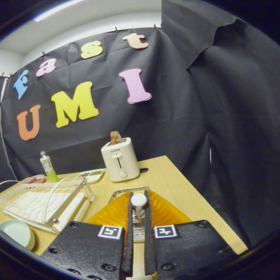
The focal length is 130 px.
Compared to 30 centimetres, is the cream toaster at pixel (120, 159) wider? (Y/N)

N

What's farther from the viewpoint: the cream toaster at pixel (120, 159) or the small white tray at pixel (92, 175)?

The small white tray

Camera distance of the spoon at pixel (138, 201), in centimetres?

10.7 centimetres

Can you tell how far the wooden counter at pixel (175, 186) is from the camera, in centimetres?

33.2 centimetres

